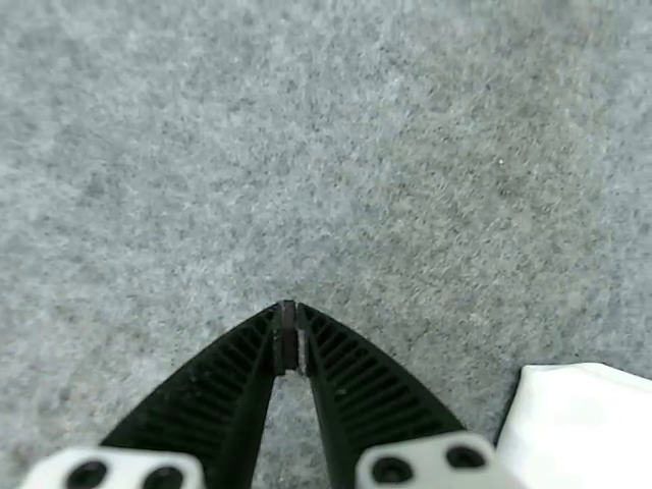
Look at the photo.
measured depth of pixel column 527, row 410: 6 in
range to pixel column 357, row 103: 5 in
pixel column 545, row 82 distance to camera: 5 in
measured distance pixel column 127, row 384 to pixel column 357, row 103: 4 in
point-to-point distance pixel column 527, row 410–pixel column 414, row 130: 4 in
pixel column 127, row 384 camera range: 5 in
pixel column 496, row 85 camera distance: 5 in
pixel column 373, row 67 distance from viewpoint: 5 in
